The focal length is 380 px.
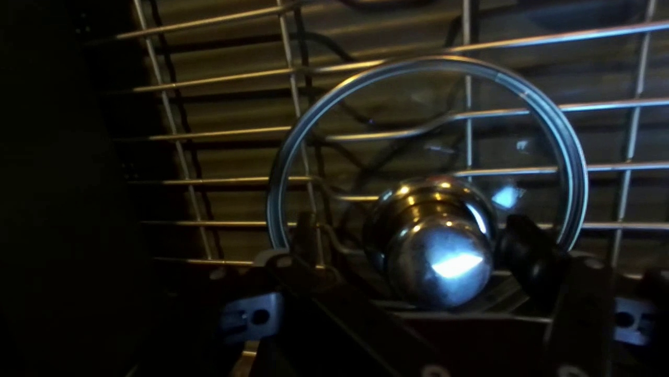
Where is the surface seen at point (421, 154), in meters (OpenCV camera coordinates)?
(0.049, -0.021, 0.222)

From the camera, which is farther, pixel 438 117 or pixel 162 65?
pixel 162 65

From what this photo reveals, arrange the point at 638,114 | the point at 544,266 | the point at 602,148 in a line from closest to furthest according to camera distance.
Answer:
1. the point at 544,266
2. the point at 638,114
3. the point at 602,148

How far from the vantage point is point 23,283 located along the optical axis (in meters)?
0.19

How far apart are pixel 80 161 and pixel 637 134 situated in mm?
304

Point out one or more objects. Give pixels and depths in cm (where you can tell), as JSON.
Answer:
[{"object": "knob", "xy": [439, 262], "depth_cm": 14.6}, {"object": "clear round lid", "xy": [428, 193]}]

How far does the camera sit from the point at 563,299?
0.09m

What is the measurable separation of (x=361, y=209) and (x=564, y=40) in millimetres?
137

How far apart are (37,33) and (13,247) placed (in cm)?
11.3

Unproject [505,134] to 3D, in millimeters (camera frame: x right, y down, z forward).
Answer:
(90, -30, 206)

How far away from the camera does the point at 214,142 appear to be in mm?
253

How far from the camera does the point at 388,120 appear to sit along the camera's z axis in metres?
0.22

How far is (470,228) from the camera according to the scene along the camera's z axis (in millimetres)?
150

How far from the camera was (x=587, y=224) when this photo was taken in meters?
0.20

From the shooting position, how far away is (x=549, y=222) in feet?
0.70

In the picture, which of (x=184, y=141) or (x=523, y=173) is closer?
(x=523, y=173)

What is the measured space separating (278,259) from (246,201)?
153 millimetres

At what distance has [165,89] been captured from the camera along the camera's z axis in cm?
23.4
